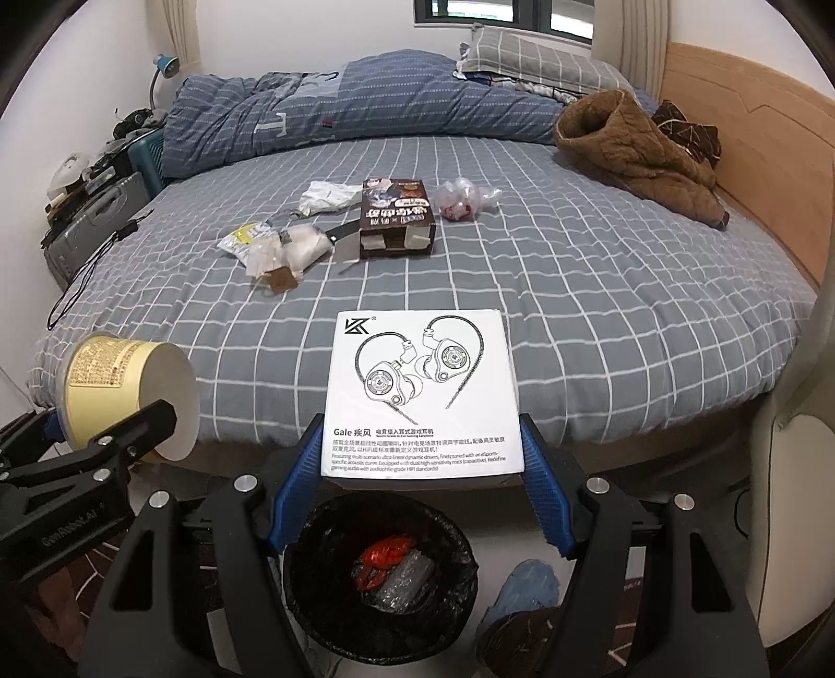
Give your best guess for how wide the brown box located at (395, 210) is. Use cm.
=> The estimated width of the brown box located at (395, 210) is 9.0cm.
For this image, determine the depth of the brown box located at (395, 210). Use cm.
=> Seen from the camera, the brown box located at (395, 210) lies at a depth of 37.9cm.
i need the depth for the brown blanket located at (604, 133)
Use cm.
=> The brown blanket located at (604, 133) appears at a camera distance of 53.6cm.
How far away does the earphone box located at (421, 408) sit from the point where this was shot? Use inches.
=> The depth of the earphone box located at (421, 408) is 4.4in.
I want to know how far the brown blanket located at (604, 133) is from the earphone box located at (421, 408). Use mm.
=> As the crow flies, the brown blanket located at (604, 133) to the earphone box located at (421, 408) is 771mm.
